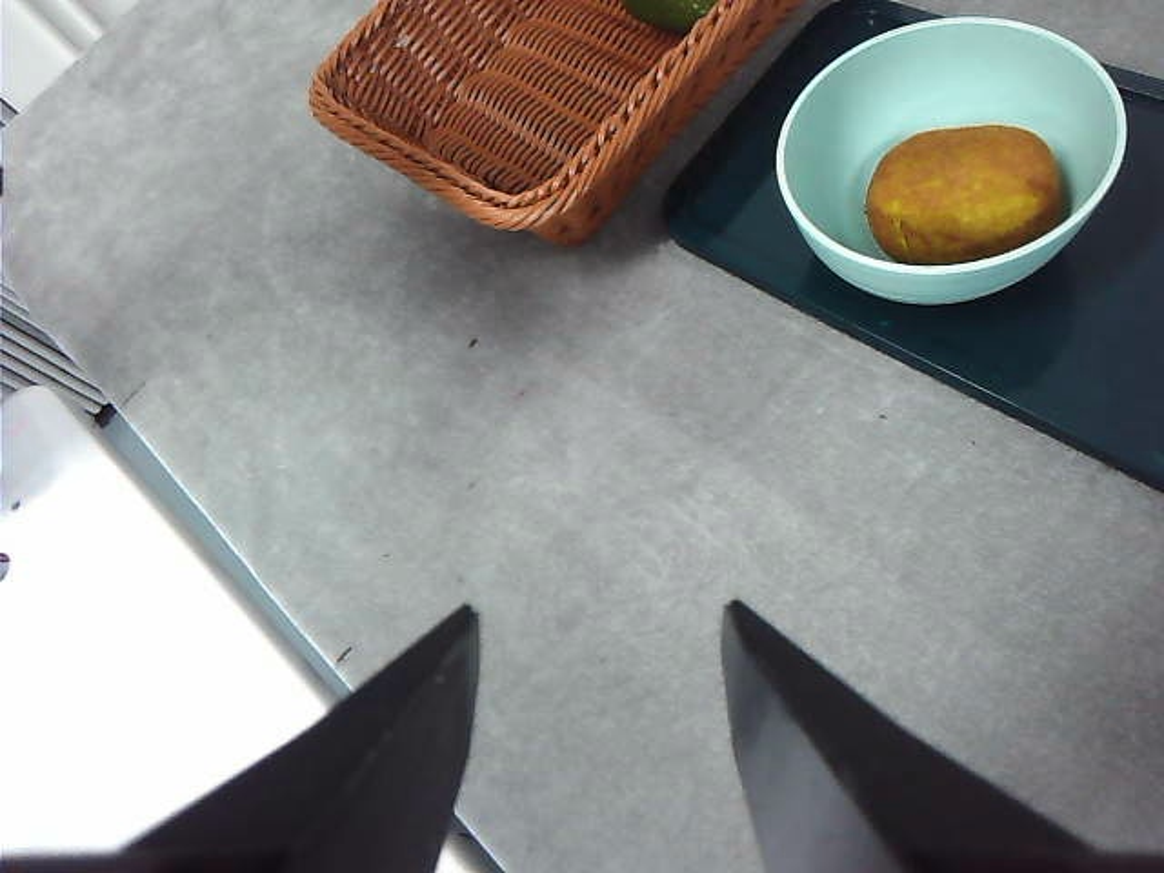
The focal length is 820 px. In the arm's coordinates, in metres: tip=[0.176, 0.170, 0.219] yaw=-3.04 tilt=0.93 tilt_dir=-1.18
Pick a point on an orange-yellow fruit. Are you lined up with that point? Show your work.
Orange-yellow fruit: at (966, 193)
Going straight down, the gripper lands at: (790, 781)
Gap right in the picture ≈ 0.091 m
Gap up in the picture ≈ 0.193 m
Picture right, in the arm's axes = (cos(yaw), sin(yaw)) = (cos(-3.04), sin(-3.04)) = (-0.995, -0.101)
Picture up, in the arm's axes = (-sin(yaw), cos(yaw)) = (0.101, -0.995)
Move = gap right × picture right + gap up × picture up = 0.091 × (-0.995, -0.101) + 0.193 × (0.101, -0.995) = (-0.071, -0.201) m
New position = tip + move = (0.176, 0.170) + (-0.071, -0.201) = (0.105, -0.031) m
Distance to move = √((-0.071)² + (-0.201)²) = 0.213 m
Lined up (within 0.02 m)? 0.213 ≥ 0.02, so no
